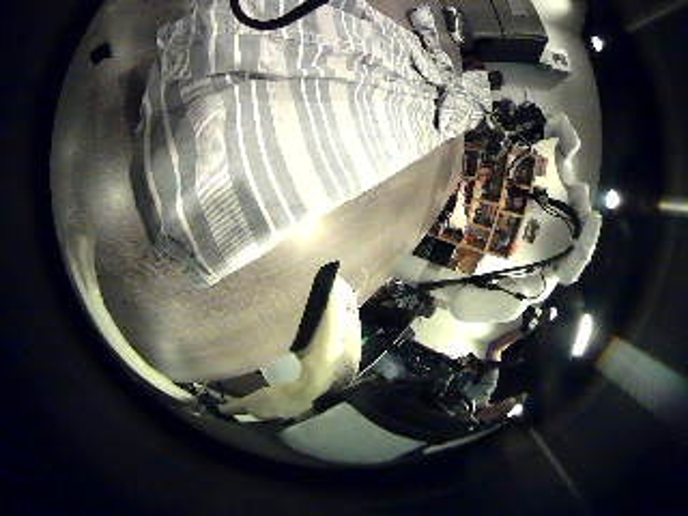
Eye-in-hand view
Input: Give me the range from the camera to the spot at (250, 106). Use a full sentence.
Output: The spot at (250, 106) sits 8.0 cm from the camera.
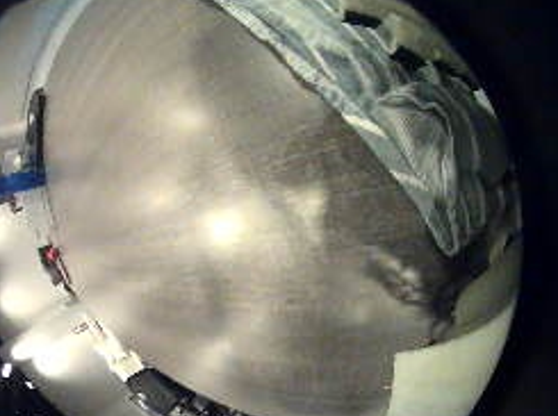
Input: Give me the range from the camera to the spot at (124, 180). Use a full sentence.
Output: The spot at (124, 180) sits 11.0 cm from the camera.
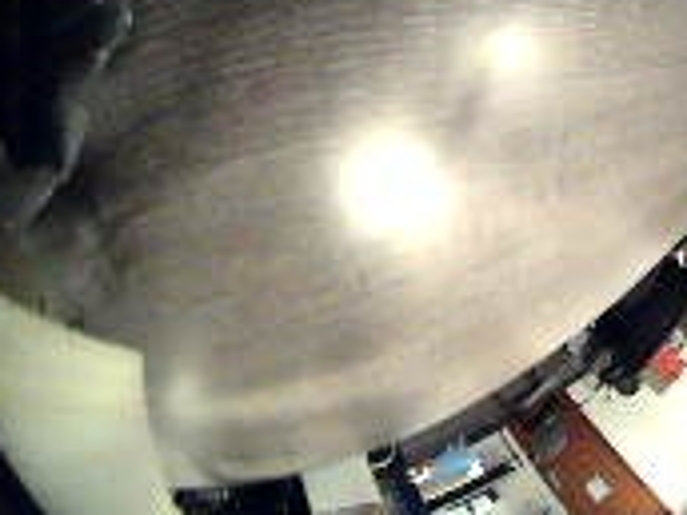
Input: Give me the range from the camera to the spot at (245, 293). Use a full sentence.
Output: The spot at (245, 293) sits 12.3 cm from the camera.
